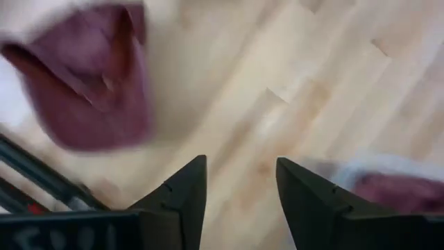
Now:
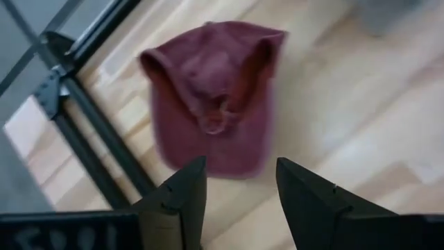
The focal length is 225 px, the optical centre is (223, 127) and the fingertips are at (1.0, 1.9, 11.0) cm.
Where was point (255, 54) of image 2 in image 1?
[118, 23]
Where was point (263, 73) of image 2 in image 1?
[133, 42]
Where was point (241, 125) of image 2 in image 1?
[127, 95]
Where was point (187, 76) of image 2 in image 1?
[62, 59]
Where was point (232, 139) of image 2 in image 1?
[123, 110]
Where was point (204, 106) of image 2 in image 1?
[88, 85]
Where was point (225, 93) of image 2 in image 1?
[104, 67]
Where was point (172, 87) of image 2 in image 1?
[50, 74]
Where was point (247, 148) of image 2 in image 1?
[138, 115]
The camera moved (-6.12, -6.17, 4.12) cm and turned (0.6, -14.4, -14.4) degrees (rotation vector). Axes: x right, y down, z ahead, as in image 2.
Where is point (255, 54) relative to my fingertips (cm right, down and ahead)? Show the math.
In image 1: (118, 23)
Lens distortion: small
Without the rotation = (118, 23) rotated by (-0.6, 14.4, 14.4) degrees = (207, 18)
Shift in x = 207 − 255 = -48 px
Pixels from centre = 207 − 223 = -16 px
Depth = (focal length × move right − pixels from centre × move ahead) / shift = (225 × (-6.12) − (-16) × 4.12) / (-48) = (-1377 − (-65.92)) / (-48) = -1311.08 / (-48) = 27.3 cm
Right of the camera = (x − centre x) × depth / focal length = (255 − 223) × 27.3 / 225 = 3.9 cm
Down from the camera = (y − centre y) × depth / focal length = (54 − 127) × 27.3 / 225 = -8.9 cm
Offset = (right, down, depth) − fingertips = (3.9, -8.9, 27.3) − (1.0, 1.9, 11.0) = (2.9, -10.8, 16.3) cm
Between the fingers? no
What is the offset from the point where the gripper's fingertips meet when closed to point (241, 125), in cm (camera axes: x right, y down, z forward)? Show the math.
In image 1: (127, 95)
Lens distortion: small
Without the rotation = (127, 95) rotated by (-0.6, 14.4, 14.4) degrees = (198, 85)
Shift in x = 198 − 241 = -43 px
Pixels from centre = 198 − 223 = -25 px
Depth = (focal length × move right − pixels from centre × move ahead) / shift = (225 × (-6.12) − (-25) × 4.12) / (-43) = (-1377 − (-103)) / (-43) = -1274 / (-43) = 29.6 cm
Right of the camera = (x − centre x) × depth / focal length = (241 − 223) × 29.6 / 225 = 2.4 cm
Down from the camera = (y − centre y) × depth / focal length = (125 − 127) × 29.6 / 225 = -0.3 cm
Offset = (right, down, depth) − fingertips = (2.4, -0.3, 29.6) − (1.0, 1.9, 11.0) = (1.4, -2.2, 18.6) cm
Between the fingers? no
